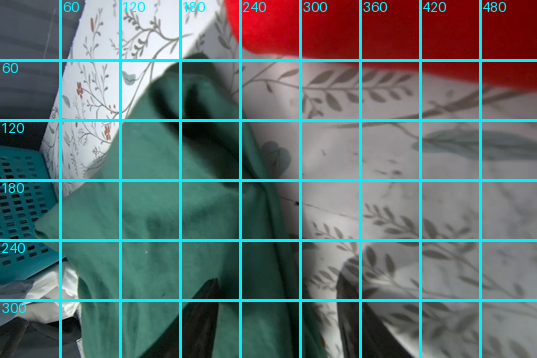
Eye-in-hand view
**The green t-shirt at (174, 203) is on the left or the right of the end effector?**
left

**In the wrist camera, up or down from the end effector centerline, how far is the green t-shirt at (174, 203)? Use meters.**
0.024 m up

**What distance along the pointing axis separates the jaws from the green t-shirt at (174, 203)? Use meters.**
0.033 m

